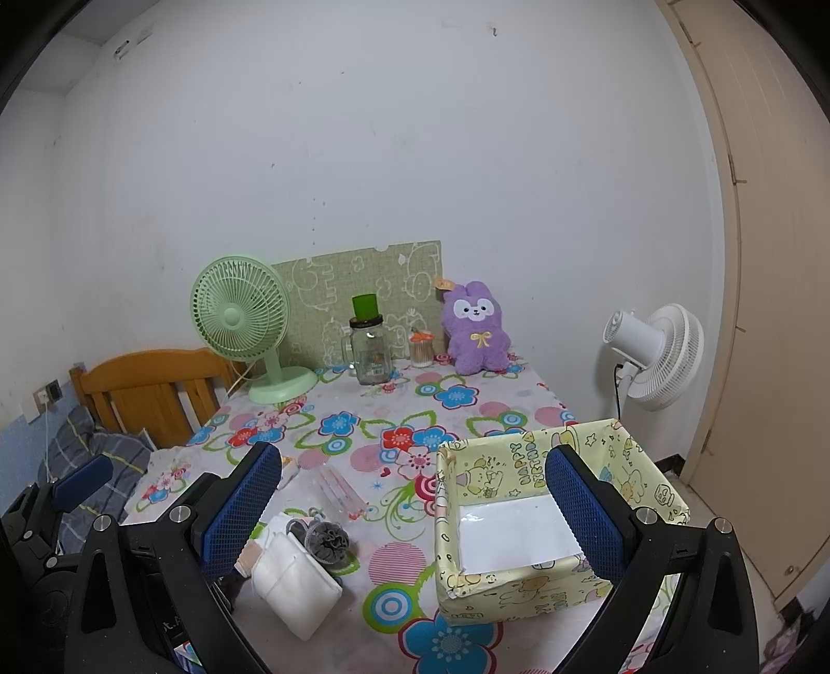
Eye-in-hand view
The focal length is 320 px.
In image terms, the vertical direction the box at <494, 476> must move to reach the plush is up.
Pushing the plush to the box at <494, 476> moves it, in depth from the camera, closer
